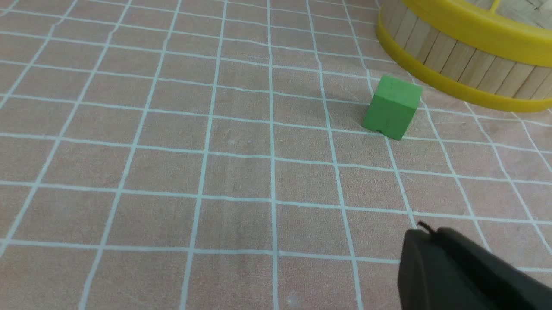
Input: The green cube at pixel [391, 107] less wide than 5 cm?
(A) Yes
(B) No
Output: A
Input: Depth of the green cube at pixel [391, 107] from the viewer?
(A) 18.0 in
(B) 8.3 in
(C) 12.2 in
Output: C
